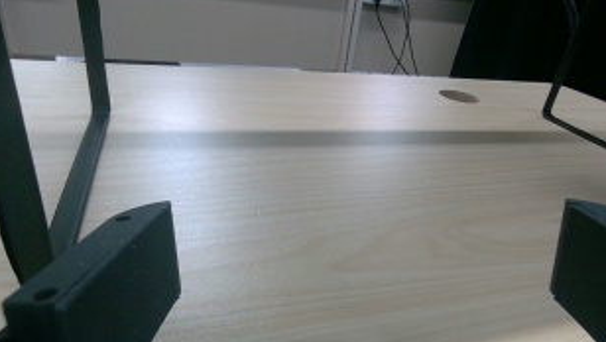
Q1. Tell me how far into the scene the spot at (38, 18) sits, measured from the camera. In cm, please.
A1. The camera is 137 cm from the spot at (38, 18).

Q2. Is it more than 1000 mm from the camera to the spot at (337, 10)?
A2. yes

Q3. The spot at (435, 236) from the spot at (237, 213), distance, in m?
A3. About 0.10 m, straight-line.

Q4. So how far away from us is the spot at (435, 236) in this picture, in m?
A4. 0.21 m from the camera.

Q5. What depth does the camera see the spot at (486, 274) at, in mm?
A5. Somewhere near 187 mm.

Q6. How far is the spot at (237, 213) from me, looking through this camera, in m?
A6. I'd estimate 0.21 m.

